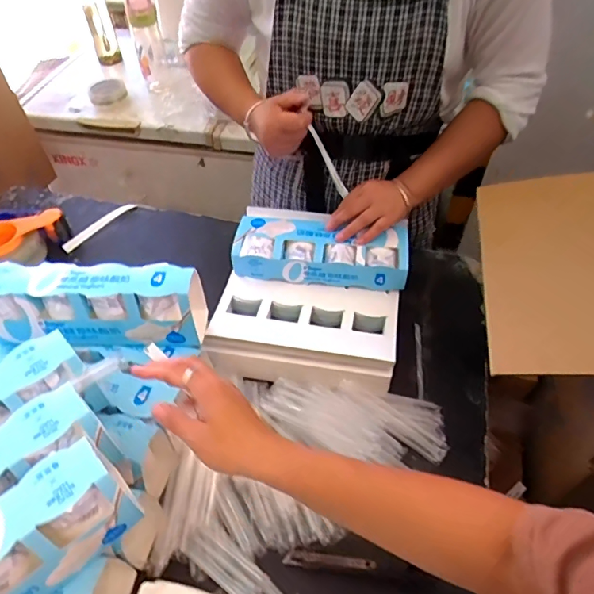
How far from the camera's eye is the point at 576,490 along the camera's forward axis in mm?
597

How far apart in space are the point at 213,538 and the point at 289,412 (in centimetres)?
16.9

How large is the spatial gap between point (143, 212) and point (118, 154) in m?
0.417

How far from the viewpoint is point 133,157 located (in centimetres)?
121.9

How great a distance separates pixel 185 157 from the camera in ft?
3.846

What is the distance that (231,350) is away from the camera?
0.631 metres

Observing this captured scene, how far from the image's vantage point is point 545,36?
0.635m

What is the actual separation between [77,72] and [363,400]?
1.280 metres

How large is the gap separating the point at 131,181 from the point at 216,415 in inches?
41.78

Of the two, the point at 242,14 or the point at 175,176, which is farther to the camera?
the point at 175,176

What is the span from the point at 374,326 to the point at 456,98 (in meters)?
0.379

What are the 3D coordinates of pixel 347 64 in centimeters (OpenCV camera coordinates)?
(6.9, -31.6, 62.3)

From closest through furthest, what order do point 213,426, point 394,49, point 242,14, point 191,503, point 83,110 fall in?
point 213,426, point 191,503, point 394,49, point 242,14, point 83,110

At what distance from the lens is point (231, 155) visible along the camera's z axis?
44.18 inches

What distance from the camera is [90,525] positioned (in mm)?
404

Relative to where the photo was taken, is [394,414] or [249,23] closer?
[394,414]

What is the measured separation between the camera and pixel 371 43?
60.0 centimetres

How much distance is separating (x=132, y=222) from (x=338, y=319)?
1.528 feet

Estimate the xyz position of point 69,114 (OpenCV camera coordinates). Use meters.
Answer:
(-0.582, -0.467, 1.166)

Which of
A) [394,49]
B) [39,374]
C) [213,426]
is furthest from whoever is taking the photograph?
[394,49]

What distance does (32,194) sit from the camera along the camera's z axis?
950 millimetres

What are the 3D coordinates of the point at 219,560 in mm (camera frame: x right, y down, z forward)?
(-84, 285, 500)

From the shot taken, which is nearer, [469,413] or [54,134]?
[469,413]
